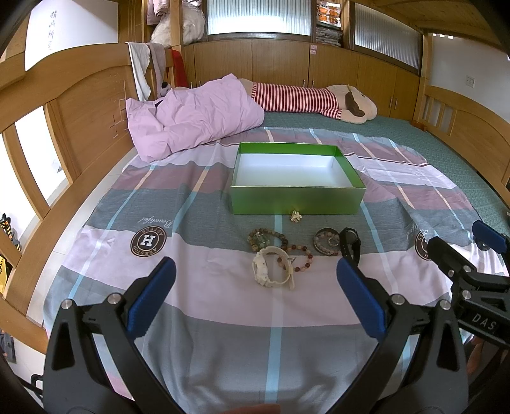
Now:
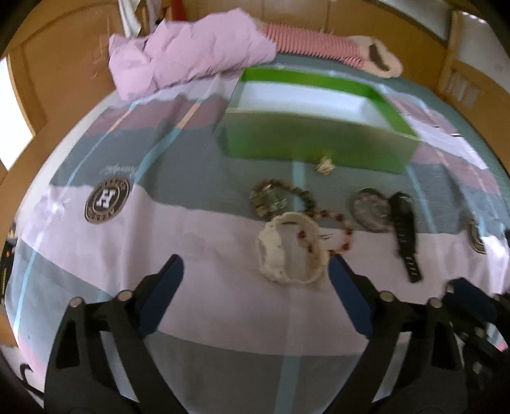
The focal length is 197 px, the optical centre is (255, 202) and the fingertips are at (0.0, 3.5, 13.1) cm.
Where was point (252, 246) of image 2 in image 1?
[250, 268]
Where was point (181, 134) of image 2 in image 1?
[197, 196]
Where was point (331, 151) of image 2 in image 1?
[301, 206]
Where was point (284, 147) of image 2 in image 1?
[269, 206]
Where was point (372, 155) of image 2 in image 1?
[331, 205]
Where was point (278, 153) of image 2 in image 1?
[265, 210]
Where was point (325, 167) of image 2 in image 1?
[295, 217]
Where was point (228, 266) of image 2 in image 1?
[237, 278]
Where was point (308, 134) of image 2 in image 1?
[283, 198]
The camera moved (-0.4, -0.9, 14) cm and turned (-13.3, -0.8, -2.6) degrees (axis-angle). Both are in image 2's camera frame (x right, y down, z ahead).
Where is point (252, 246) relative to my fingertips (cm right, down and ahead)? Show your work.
In image 1: (250, 268)
Lens distortion: too large to triangulate
Estimated depth ≈ 18.3 cm
Right of the camera = (x - centre x) * depth / focal length = (252 - 255) * 18.3 / 197 = -0.3 cm
Down from the camera = (y - centre y) * depth / focal length = (246 - 202) * 18.3 / 197 = 4.1 cm
From the fingertips = (right, down, depth) - fingertips = (-0.3, 4.1, 18.3) - (0.0, 3.5, 13.1) = (-0.3, 0.6, 5.2) cm
If I closed now, would that point be between the fingertips? no
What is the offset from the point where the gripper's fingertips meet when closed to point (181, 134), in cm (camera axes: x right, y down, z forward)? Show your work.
In image 1: (197, 196)
Lens distortion: too large to triangulate
Estimated depth ≈ 29.0 cm
Right of the camera ≈ -12.0 cm
Down from the camera ≈ -11.0 cm
From the fingertips = (right, down, depth) - fingertips = (-12.0, -11.0, 29.0) - (0.0, 3.5, 13.1) = (-12.0, -14.5, 15.9) cm
If I closed now, would that point be between the fingertips? no
